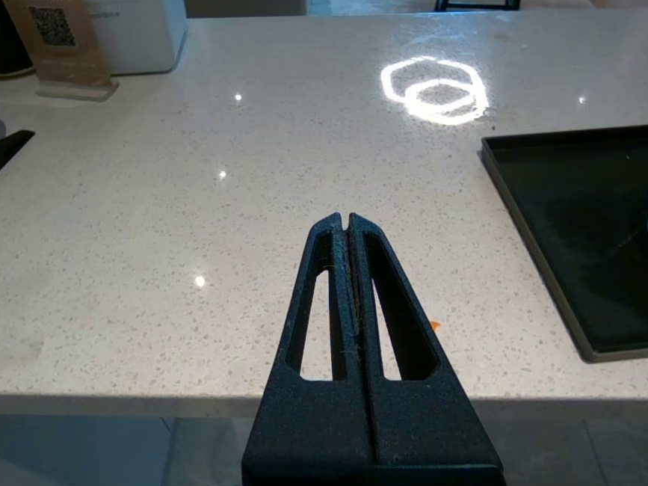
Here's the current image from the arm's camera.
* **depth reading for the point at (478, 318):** 38 centimetres.
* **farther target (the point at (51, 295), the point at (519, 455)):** The point at (519, 455).
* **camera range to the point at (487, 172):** 50 centimetres.
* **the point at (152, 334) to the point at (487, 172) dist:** 35 centimetres.
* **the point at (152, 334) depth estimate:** 37 centimetres.
